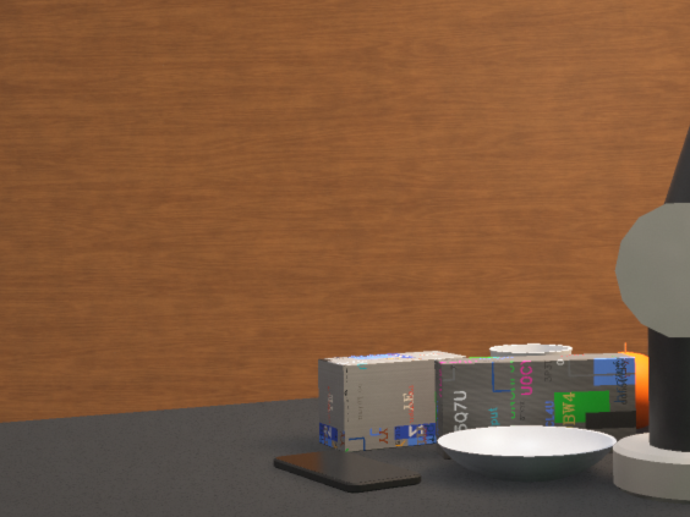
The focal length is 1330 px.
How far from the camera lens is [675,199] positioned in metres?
1.03

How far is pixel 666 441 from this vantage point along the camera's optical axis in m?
1.04

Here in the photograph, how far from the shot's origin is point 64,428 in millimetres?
1436

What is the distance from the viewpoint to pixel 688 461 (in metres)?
1.00

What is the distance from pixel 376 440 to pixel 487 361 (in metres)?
0.14

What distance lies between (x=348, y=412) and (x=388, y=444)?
2.10 inches

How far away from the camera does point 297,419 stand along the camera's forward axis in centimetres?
146.0

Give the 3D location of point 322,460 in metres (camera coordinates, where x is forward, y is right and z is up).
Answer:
(1.171, -0.020, -0.177)

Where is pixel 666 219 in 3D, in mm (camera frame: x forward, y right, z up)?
(1007, 244, 30)

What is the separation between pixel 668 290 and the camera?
1.01 m

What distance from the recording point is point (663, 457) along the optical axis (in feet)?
3.31

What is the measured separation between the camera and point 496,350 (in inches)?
51.80

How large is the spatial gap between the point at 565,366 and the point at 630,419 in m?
0.08

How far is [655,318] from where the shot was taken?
3.326 feet

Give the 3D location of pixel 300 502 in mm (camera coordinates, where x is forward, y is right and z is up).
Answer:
(1037, -35, -190)
